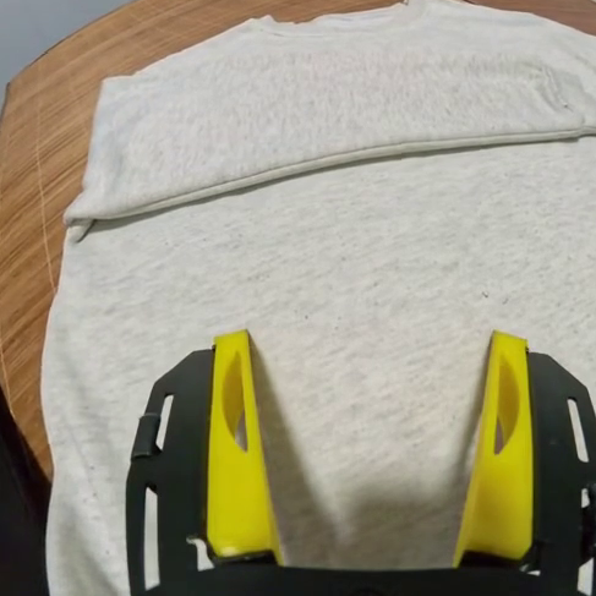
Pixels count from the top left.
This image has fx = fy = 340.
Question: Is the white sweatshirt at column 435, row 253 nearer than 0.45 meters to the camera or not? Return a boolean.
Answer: True

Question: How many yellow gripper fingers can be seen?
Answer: Two

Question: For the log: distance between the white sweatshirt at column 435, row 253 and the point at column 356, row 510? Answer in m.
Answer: ~0.168 meters.

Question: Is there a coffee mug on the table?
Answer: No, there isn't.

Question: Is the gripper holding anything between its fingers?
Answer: No, the fingers are open and empty.

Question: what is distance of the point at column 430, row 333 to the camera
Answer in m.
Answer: ~0.193 meters.

